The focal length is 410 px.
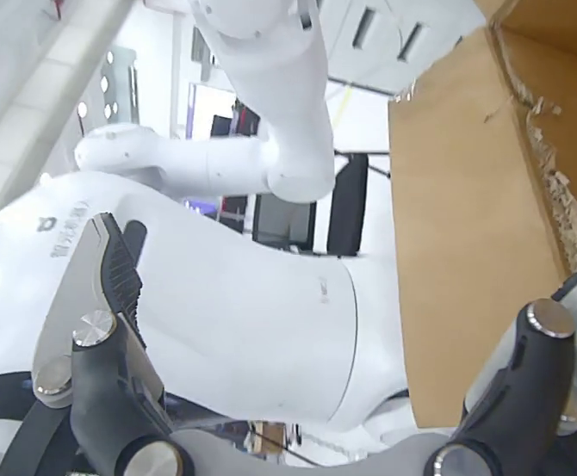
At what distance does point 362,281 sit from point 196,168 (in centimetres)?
30.3

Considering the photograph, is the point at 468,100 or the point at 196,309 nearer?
the point at 468,100

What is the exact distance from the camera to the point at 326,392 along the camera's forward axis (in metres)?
0.49

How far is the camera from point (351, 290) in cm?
50.3

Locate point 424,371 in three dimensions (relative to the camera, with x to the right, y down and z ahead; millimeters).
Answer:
(90, 91, 291)

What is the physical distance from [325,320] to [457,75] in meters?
0.29

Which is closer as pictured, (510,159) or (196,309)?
(510,159)

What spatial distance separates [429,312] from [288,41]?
0.26 metres

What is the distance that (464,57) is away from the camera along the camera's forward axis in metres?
0.32

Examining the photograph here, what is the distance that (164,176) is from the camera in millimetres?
655

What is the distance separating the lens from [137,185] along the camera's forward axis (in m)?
0.52

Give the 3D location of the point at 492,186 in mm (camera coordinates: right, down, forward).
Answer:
(132, -29, 264)

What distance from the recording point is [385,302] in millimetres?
496

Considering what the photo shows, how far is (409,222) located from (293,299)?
0.623ft

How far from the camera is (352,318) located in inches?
19.20

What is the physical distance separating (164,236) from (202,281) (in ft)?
0.22

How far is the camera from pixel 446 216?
0.981 ft

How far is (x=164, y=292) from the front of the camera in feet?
1.45

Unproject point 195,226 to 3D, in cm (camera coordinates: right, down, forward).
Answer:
(-11.1, -0.7, 50.7)

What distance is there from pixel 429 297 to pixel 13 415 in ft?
1.13
